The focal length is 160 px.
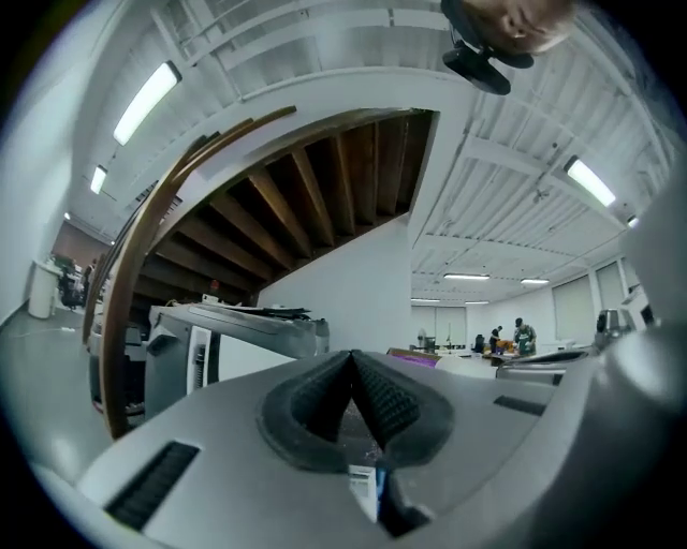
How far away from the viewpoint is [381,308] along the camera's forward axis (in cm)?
172.3

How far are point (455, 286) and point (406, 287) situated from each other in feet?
10.24

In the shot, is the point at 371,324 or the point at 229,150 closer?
the point at 229,150

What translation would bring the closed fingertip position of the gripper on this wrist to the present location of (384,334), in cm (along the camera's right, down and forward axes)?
(39.1, 60.7, 156.1)

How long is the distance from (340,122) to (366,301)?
1560mm

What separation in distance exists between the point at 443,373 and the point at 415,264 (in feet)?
12.70

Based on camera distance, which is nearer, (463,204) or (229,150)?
(229,150)

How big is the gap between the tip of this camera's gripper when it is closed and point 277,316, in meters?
0.60

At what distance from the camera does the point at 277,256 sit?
148.8 cm

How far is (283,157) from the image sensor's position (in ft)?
2.53

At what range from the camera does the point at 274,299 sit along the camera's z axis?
1748mm

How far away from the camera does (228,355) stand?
37.3 centimetres

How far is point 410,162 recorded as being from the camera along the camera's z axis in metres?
1.31

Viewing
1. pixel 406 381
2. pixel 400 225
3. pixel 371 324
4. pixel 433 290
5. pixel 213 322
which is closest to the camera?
pixel 406 381

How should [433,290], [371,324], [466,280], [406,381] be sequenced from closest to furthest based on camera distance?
[406,381] → [371,324] → [466,280] → [433,290]

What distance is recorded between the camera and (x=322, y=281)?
1.77 m

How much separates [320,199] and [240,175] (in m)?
0.65

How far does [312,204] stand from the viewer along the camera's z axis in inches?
45.78

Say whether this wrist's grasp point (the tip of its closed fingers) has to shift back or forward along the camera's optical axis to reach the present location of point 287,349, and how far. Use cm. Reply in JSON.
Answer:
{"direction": "forward", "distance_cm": 34.0}

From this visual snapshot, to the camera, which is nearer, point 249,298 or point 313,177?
point 313,177

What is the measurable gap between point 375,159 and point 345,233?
2.936 feet

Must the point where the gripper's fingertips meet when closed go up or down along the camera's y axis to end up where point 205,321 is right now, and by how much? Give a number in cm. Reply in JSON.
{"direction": "down", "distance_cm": 9.8}

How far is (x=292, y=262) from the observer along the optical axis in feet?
5.88

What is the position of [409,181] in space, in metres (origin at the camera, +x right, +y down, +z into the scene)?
(0.658, -0.982, 1.539)

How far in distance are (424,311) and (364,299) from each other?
12.150 feet

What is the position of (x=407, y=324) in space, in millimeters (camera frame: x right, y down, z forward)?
(663, 572, 1705)

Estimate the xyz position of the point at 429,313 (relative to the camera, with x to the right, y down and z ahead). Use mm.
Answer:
(2512, 1243, 4590)
